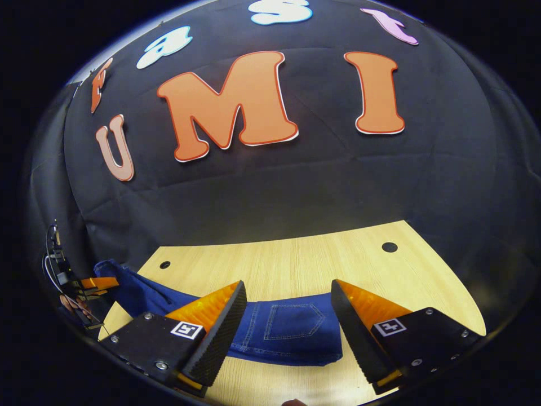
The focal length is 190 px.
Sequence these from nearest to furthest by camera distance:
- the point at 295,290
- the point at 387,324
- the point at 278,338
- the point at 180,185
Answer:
the point at 387,324, the point at 278,338, the point at 295,290, the point at 180,185

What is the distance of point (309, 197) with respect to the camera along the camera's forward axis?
1.768 feet

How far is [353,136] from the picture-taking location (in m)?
0.41

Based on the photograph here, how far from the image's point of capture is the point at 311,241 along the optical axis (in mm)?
609

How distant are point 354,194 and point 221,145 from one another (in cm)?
42.7

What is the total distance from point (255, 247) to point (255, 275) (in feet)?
0.48

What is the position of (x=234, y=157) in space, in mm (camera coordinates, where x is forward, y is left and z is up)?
(483, 101, 145)

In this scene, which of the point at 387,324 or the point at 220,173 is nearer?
the point at 387,324

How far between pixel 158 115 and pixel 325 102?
0.49 meters

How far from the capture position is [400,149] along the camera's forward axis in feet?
1.33

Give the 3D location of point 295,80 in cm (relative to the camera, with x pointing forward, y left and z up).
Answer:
(34.6, -5.3, 34.2)

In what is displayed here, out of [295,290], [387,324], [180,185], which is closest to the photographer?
[387,324]

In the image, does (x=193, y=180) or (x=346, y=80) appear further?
(x=193, y=180)

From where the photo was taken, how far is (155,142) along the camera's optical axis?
46.8 cm

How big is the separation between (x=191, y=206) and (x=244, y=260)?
11.21 inches

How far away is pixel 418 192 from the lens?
475mm

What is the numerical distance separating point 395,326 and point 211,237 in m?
0.70

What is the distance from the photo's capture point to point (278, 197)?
55.0cm

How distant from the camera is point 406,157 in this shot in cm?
41.6

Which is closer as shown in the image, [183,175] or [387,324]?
[387,324]

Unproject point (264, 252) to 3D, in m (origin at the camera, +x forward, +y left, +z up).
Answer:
(0.610, 0.024, -0.195)

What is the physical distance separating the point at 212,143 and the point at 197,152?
0.06 m

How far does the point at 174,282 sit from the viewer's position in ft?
1.73
